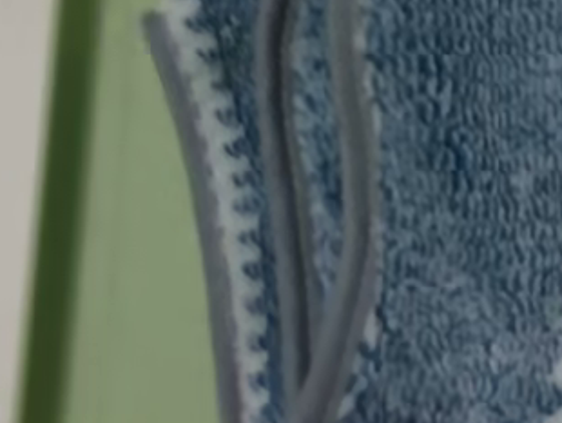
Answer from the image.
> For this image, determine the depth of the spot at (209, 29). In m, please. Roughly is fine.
0.26 m
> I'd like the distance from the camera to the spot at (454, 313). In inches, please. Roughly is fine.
7 in
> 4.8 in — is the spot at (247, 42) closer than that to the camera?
No
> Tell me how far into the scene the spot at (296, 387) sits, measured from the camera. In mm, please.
200 mm
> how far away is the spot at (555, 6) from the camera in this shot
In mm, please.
184 mm
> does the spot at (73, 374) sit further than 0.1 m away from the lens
Yes
